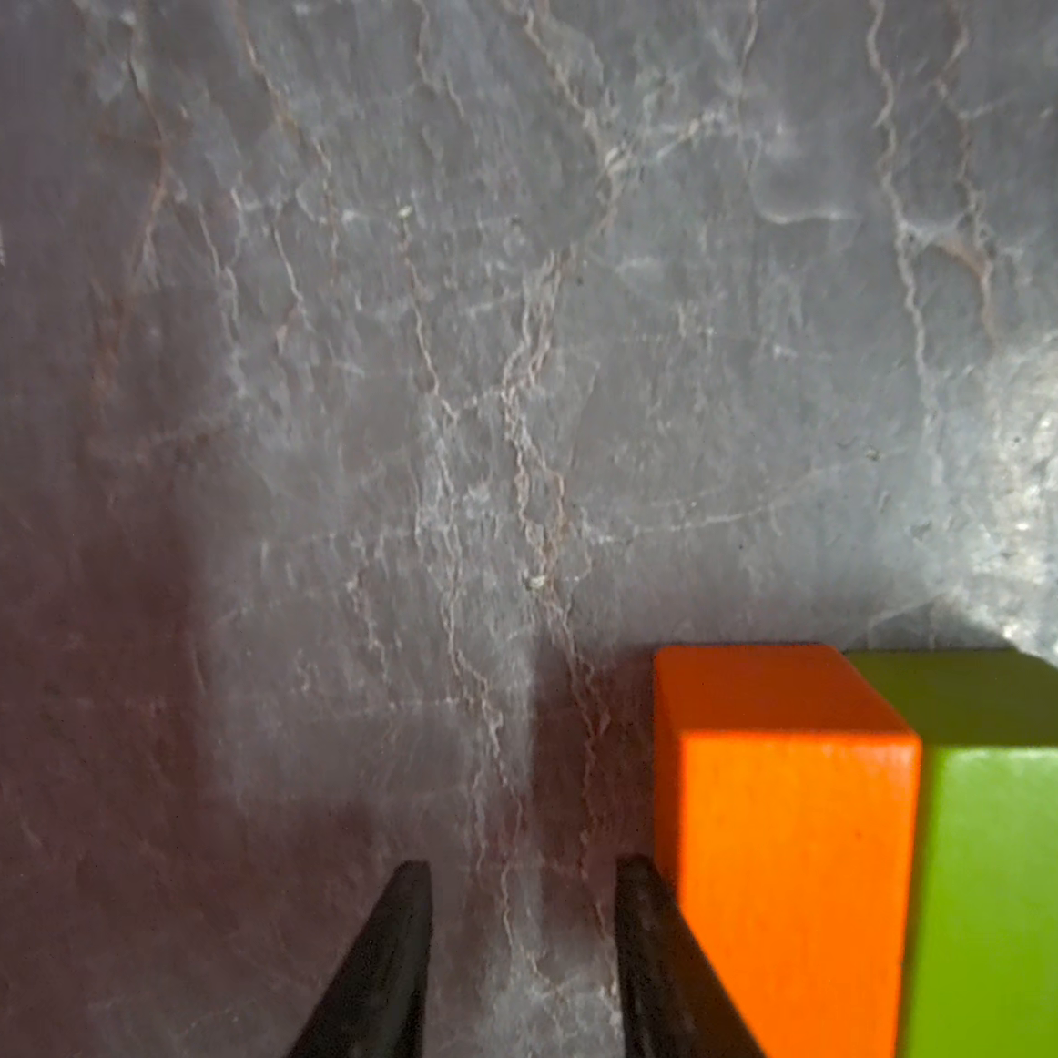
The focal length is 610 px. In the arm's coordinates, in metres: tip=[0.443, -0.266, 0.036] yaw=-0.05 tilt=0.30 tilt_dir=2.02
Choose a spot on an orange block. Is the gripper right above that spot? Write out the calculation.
Orange block: at (788, 753)
Where the gripper would land: (539, 805)
Gap right in the image ≈ 0.035 m
Gap up in the image ≈ 0.029 m
Image right, in the arm's axes = (cos(yaw), sin(yaw)) = (cos(-0.05), sin(-0.05)) = (0.999, -0.050)
Image up, in the arm's axes = (-sin(yaw), cos(yaw)) = (0.050, 0.999)
Move = gap right × image right + gap up × image up = 0.035 × (0.999, -0.050) + 0.029 × (0.050, 0.999) = (0.036, 0.027) m
Target = tip + move = (0.443, -0.266) + (0.036, 0.027) = (0.479, -0.239) m
Distance to move = √(0.036² + 0.027²) = 0.045 m
Lined up (within 0.02 m)? 0.045 ≥ 0.02, so no
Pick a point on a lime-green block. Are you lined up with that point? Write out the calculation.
Lime-green block: at (1054, 779)
Where the gripper would land: (539, 805)
Gap right in the image ≈ 0.065 m
Gap up in the image ≈ 0.027 m
Image right, in the arm's axes = (cos(yaw), sin(yaw)) = (cos(-0.05), sin(-0.05)) = (0.999, -0.050)
Image up, in the arm's axes = (-sin(yaw), cos(yaw)) = (0.050, 0.999)
Move = gap right × image right + gap up × image up = 0.065 × (0.999, -0.050) + 0.027 × (0.050, 0.999) = (0.066, 0.024) m
Target = tip + move = (0.443, -0.266) + (0.066, 0.024) = (0.509, -0.242) m
Distance to move = √(0.066² + 0.024²) = 0.070 m
Lined up (within 0.02 m)? 0.070 ≥ 0.02, so no
